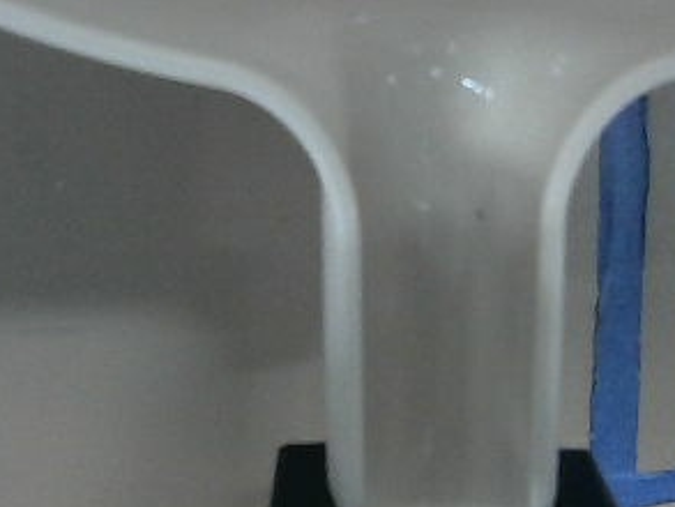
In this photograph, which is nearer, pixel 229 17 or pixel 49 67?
pixel 229 17

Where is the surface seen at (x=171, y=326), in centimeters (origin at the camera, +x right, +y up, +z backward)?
(-3.2, -1.4, -20.9)

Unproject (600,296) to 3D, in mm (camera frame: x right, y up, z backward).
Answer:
(54, -9, -216)

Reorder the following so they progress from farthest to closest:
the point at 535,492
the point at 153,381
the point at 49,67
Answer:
1. the point at 153,381
2. the point at 49,67
3. the point at 535,492

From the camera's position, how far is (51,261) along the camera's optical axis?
0.202m

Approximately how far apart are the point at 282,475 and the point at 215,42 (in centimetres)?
5.8

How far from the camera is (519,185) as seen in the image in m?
0.145

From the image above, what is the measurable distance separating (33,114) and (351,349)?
84mm

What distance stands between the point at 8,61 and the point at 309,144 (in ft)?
0.251

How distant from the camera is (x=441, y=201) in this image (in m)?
0.149

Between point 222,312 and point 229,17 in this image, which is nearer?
point 229,17

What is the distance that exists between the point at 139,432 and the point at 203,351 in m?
0.022

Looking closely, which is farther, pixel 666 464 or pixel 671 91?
pixel 666 464

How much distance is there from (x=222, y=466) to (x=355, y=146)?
10.0 cm

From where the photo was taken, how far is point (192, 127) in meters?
0.196

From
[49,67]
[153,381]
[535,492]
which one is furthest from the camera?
[153,381]

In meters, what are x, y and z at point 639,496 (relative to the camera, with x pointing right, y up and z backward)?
(0.067, -0.054, -0.235)

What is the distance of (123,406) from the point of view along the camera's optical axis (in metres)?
0.214

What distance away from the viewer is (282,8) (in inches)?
6.23

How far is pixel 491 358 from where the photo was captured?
14.6cm

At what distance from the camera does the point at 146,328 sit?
0.209 m

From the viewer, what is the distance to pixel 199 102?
0.195m
